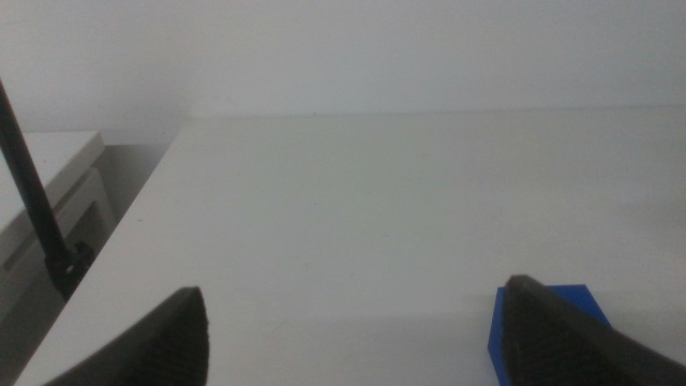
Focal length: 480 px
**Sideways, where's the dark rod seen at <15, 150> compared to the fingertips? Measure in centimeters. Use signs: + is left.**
27.1

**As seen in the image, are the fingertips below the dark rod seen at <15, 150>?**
yes

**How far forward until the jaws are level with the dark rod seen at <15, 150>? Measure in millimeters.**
285

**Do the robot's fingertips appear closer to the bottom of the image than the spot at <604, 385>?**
no

